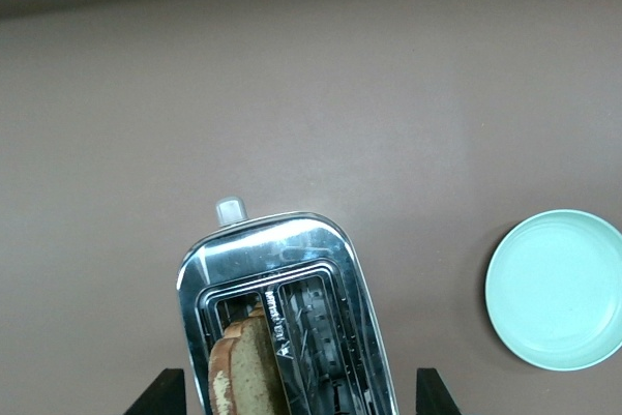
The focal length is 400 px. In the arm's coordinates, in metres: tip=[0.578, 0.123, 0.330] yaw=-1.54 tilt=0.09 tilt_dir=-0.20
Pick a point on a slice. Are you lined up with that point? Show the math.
Slice: at (246, 396)
Going straight down, the gripper lands at: (314, 276)
Gap right in the picture ≈ -0.048 m
Gap up in the picture ≈ -0.062 m
Picture right, in the arm's axes = (cos(yaw), sin(yaw)) = (cos(-1.54), sin(-1.54)) = (0.031, -1.000)
Picture up, in the arm's axes = (-sin(yaw), cos(yaw)) = (1.000, 0.031)
Move = gap right × picture right + gap up × picture up = -0.048 × (0.031, -1.000) + (-0.062) × (1.000, 0.031) = (-0.063, 0.046) m
New position = tip + move = (0.578, 0.123) + (-0.063, 0.046) = (0.515, 0.169) m
Length of the move = √((-0.063)² + 0.046²) = 0.078 m
Lined up (within 0.02 m)? 0.078 ≥ 0.02, so no
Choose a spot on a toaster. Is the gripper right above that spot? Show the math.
Toaster: at (290, 263)
Going straight down, the gripper lands at: (314, 276)
Gap right in the picture ≈ -0.016 m
Gap up in the picture ≈ 0.034 m
Picture right, in the arm's axes = (cos(yaw), sin(yaw)) = (cos(-1.54), sin(-1.54)) = (0.031, -1.000)
Picture up, in the arm's axes = (-sin(yaw), cos(yaw)) = (1.000, 0.031)
Move = gap right × picture right + gap up × picture up = -0.016 × (0.031, -1.000) + 0.034 × (1.000, 0.031) = (0.034, 0.017) m
New position = tip + move = (0.578, 0.123) + (0.034, 0.017) = (0.612, 0.140) m
Length of the move = √(0.034² + 0.017²) = 0.038 m
Lined up (within 0.02 m)? 0.038 ≥ 0.02, so no
